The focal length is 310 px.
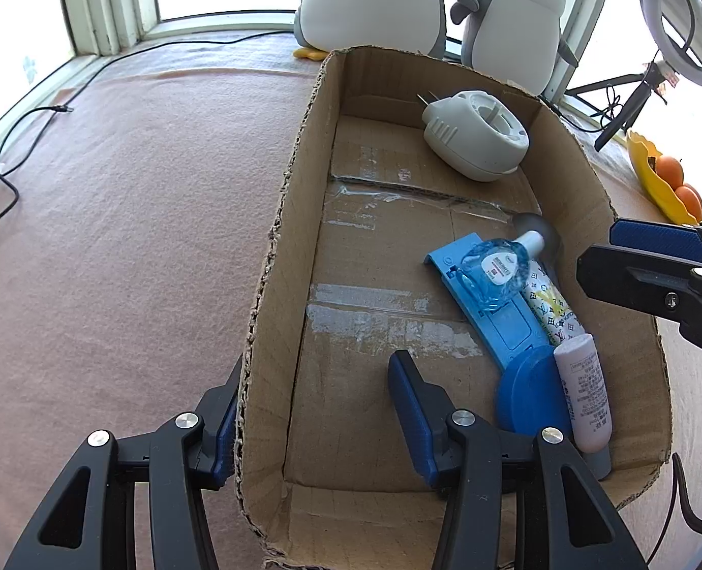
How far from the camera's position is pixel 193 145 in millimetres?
188

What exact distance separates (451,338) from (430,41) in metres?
0.328

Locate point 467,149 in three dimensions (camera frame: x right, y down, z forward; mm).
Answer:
(71, -80, 165)

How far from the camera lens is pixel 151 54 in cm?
28.5

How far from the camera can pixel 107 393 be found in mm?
105

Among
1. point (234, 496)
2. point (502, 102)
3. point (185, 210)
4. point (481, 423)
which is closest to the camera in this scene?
point (481, 423)

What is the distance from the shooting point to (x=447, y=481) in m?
0.066

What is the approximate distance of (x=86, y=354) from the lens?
0.110 meters

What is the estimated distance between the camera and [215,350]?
126 millimetres

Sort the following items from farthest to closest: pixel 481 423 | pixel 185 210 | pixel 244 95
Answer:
pixel 244 95 → pixel 185 210 → pixel 481 423

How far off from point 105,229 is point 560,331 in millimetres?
263

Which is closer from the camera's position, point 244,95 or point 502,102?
point 502,102

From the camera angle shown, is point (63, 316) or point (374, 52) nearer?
point (63, 316)

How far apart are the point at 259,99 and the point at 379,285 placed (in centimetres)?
19.8

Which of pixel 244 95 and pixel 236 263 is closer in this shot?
pixel 236 263

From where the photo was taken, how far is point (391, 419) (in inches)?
4.66

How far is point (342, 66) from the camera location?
0.580 feet

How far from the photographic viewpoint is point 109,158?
0.570 ft

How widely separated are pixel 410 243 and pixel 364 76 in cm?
13.3

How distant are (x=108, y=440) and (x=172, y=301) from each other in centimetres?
8.6

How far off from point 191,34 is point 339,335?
518mm

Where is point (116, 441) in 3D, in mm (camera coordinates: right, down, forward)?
(-63, 44, 60)

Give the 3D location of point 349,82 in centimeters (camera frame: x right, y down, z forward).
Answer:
(0.2, -14.8, 19.4)
